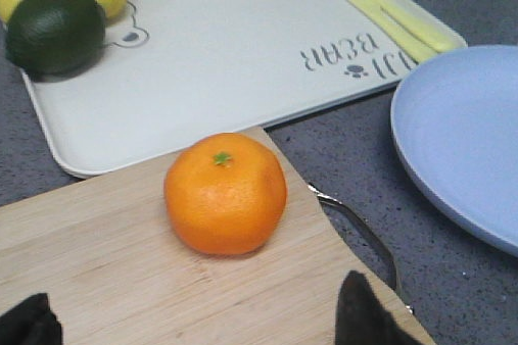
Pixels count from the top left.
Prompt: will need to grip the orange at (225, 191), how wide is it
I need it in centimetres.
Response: 7.0 cm

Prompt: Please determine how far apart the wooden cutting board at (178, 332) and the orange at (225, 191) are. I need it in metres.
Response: 0.082 m

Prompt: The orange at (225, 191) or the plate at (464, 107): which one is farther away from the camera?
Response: The plate

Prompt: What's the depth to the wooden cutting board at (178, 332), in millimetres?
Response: 276 mm

